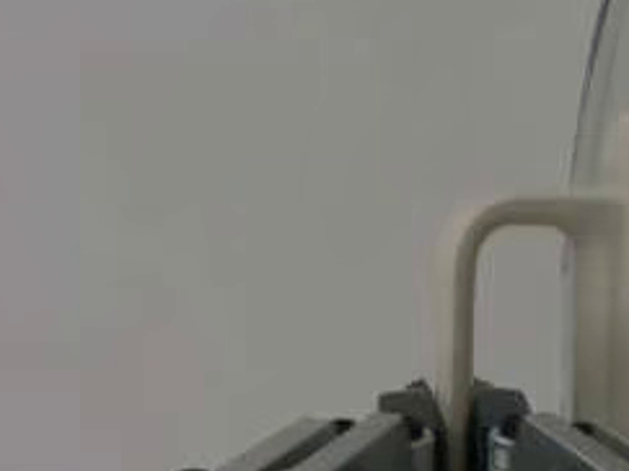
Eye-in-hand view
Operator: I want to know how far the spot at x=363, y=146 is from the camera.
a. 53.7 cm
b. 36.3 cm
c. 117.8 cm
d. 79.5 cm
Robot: a
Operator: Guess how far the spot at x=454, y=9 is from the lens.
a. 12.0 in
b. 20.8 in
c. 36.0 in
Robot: b
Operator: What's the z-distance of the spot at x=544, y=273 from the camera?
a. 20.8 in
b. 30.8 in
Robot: a
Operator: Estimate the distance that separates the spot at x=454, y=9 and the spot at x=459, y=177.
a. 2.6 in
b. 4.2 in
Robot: b
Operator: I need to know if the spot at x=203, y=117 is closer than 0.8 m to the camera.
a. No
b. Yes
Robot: b
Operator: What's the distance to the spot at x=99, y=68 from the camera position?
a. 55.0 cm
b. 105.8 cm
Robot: a
